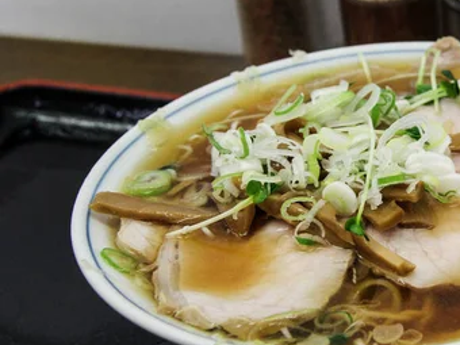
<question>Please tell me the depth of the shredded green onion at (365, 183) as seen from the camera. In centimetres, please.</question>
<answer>Somewhere near 52.4cm.</answer>
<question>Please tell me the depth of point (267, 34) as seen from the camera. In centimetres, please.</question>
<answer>Somewhere near 72.6cm.</answer>
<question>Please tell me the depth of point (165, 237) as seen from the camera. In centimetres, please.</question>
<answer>Somewhere near 53.3cm.</answer>
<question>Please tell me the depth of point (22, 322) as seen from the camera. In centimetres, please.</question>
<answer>Somewhere near 59.5cm.</answer>
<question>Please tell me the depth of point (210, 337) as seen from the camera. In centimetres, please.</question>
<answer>Somewhere near 49.2cm.</answer>
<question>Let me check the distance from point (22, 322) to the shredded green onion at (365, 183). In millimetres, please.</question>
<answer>That's roughly 164mm.</answer>
